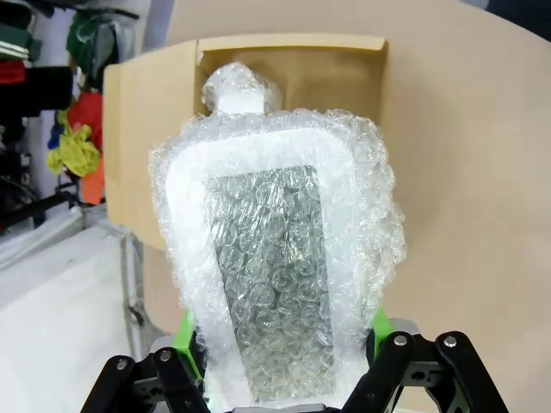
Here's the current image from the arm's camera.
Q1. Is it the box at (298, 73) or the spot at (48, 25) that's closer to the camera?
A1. box at (298, 73)

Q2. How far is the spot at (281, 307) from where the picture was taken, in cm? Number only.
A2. 11.2

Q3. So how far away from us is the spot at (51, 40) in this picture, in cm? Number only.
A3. 132.5

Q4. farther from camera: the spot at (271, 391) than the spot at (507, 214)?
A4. nope

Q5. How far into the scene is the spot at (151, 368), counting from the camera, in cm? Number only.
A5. 9.5

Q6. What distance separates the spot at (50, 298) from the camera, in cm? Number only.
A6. 113.7

